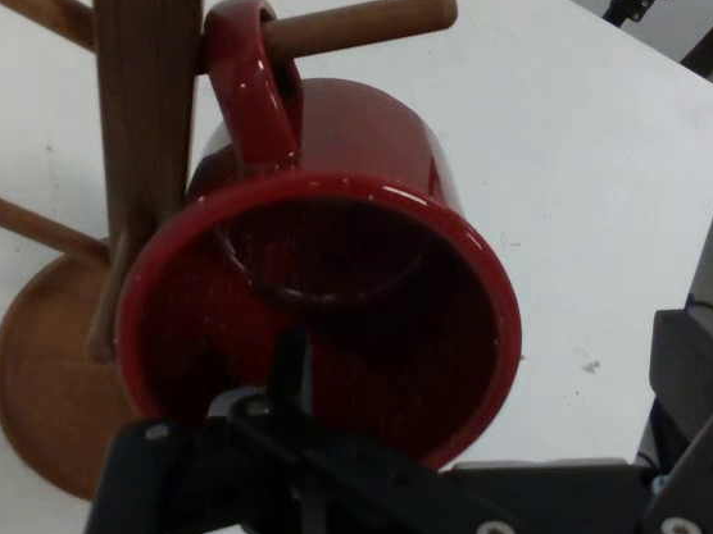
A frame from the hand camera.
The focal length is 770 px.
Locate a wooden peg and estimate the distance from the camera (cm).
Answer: [372, 18], 17 centimetres
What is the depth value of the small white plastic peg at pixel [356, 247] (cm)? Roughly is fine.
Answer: Small white plastic peg not found
